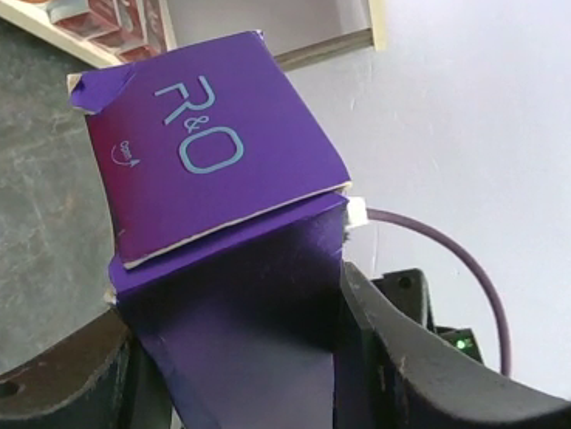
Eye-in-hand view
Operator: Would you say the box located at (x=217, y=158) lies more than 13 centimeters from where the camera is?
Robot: nope
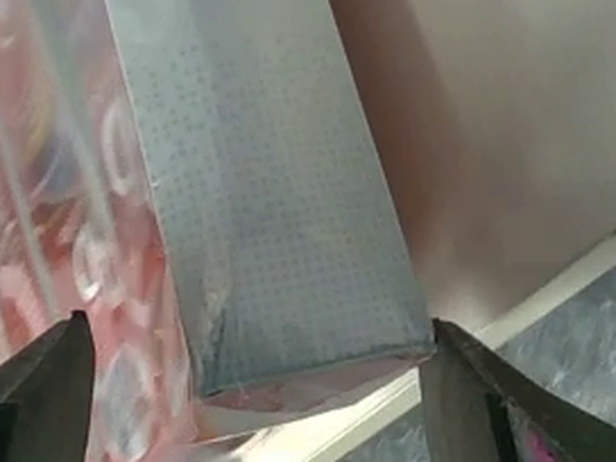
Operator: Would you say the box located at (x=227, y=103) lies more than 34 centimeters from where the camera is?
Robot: nope
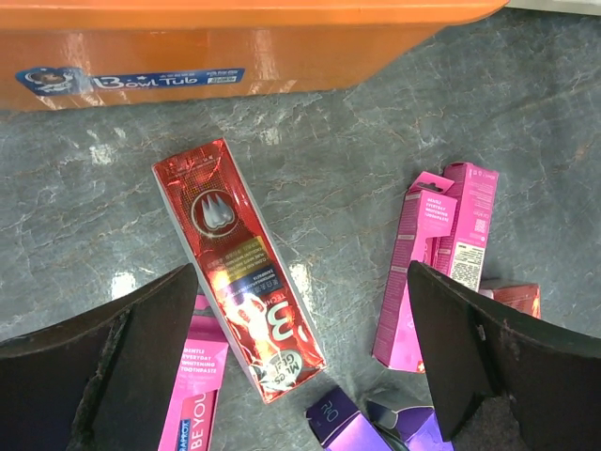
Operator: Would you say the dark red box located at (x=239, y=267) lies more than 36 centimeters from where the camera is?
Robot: nope
